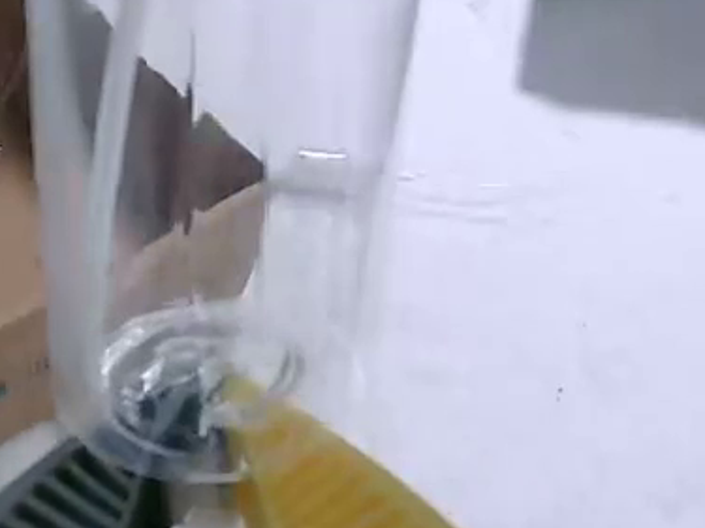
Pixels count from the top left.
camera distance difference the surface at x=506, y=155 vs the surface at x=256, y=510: 375 millimetres
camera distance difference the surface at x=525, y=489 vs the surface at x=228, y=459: 182 millimetres
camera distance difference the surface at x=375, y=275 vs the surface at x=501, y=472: 63 millimetres
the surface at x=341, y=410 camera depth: 298 millimetres
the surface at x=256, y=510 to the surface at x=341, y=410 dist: 193 millimetres
